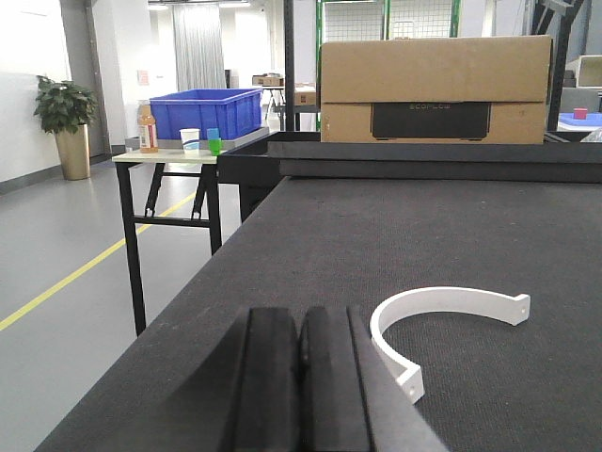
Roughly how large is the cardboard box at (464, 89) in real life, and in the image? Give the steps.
Physical size: about 49.0 cm
Edges: (321, 89), (546, 89)
Apparent size = 546 - 321 = 225 px
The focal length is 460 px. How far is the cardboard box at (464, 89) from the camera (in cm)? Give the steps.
Distance from the camera = focal length * physical size / apparent size = 460 * 49.0 / 225 = 100.2 cm
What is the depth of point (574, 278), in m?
0.551
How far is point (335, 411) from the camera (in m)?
0.074
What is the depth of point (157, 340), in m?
0.448
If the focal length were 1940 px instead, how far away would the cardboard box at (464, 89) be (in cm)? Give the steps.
Distance from the camera = focal length * physical size / apparent size = 1940 * 49.0 / 225 = 422.5 cm
